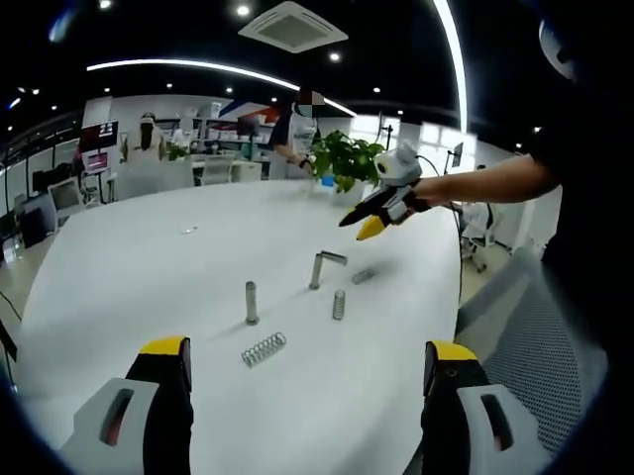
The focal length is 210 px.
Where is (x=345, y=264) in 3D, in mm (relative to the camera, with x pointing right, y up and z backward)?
(64, -38, -409)

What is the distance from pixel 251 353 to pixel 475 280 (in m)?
3.008

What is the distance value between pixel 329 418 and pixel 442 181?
1.273 ft

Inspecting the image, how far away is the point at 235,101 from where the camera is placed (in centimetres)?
418.6

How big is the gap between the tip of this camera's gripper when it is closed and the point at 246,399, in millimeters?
107

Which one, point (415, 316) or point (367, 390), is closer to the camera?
point (367, 390)

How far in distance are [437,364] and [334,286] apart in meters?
0.267

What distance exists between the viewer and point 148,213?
0.547m

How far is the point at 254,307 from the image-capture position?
0.756 feet

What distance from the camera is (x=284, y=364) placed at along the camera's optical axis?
0.192 metres

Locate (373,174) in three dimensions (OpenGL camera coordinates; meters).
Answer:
(0.266, 0.307, -0.848)

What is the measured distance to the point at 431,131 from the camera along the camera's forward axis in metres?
3.922

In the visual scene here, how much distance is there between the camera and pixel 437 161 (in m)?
4.056

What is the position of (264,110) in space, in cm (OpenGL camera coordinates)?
(-131.3, 365.5, -471.7)

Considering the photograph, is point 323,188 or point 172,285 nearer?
point 172,285

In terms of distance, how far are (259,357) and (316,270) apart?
6.24 inches

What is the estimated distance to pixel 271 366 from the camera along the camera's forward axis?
0.186 metres

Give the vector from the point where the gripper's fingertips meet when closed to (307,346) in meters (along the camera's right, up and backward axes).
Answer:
(-0.009, -0.056, -0.103)

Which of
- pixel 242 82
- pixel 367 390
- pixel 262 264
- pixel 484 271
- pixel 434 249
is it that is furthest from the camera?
pixel 242 82

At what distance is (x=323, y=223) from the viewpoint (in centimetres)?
64.1

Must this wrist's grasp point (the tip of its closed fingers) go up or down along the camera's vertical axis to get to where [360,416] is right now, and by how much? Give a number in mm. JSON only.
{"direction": "down", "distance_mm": 98}

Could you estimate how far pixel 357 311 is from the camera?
286mm

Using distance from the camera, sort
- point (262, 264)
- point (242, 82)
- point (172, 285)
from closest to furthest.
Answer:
1. point (172, 285)
2. point (262, 264)
3. point (242, 82)

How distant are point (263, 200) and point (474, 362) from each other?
0.841 m

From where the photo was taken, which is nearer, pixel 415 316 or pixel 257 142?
pixel 415 316

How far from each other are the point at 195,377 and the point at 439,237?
0.809 meters

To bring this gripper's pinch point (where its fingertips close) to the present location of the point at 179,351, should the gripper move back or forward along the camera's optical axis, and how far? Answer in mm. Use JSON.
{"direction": "back", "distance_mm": 43}
